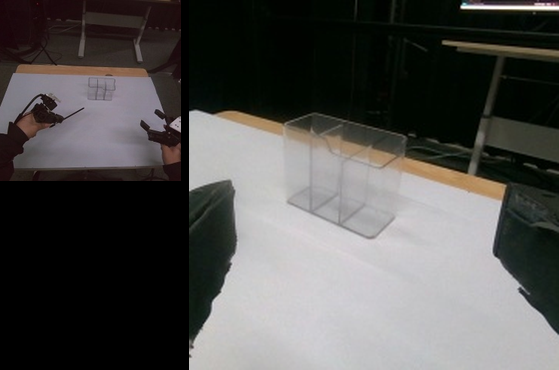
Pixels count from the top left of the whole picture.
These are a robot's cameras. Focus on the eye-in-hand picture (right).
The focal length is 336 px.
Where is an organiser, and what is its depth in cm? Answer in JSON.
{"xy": [345, 171], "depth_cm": 34.1}
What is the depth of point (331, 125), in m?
0.40
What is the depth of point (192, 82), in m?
1.18
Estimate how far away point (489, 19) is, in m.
1.45
